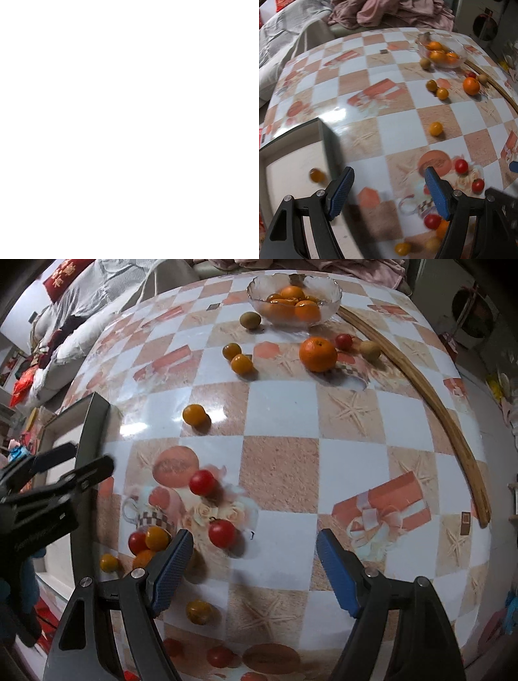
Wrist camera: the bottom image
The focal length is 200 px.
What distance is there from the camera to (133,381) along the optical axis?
0.220 m

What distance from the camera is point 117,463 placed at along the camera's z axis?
19.3 cm

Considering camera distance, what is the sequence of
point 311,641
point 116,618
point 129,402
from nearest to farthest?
point 311,641, point 116,618, point 129,402

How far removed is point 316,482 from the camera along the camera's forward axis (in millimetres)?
155

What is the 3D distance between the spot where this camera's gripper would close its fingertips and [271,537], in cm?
2.7

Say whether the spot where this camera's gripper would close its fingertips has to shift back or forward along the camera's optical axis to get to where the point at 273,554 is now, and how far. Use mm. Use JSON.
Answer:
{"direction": "forward", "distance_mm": 19}

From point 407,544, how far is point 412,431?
0.358 ft

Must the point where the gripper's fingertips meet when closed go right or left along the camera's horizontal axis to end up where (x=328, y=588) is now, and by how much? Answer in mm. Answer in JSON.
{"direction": "right", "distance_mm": 58}

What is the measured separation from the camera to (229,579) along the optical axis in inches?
5.88

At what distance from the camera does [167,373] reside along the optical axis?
210mm

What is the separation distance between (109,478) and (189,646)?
20.4 centimetres

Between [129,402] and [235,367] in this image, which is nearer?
[235,367]

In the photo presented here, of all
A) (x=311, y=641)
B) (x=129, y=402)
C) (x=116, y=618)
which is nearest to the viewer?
(x=311, y=641)

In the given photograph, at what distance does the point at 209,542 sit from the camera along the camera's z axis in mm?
158

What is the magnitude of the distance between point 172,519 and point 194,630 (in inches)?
4.29

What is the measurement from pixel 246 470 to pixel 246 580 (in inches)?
3.57

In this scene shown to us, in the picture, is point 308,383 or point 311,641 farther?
point 308,383

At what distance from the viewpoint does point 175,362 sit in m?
0.212

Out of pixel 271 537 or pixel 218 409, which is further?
pixel 218 409

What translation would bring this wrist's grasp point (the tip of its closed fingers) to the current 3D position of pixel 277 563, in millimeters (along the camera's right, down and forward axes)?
(18, 28, 17)

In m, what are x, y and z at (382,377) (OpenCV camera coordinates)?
(0.141, -0.113, 0.164)

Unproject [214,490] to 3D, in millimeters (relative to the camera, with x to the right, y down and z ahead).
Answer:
(-33, 9, 167)

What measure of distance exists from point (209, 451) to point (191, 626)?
0.166 meters

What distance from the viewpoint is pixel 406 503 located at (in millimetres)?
137

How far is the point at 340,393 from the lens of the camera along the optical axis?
0.551 feet

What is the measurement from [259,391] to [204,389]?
0.060 metres

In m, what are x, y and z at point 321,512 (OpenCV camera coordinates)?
(0.053, 0.025, 0.149)
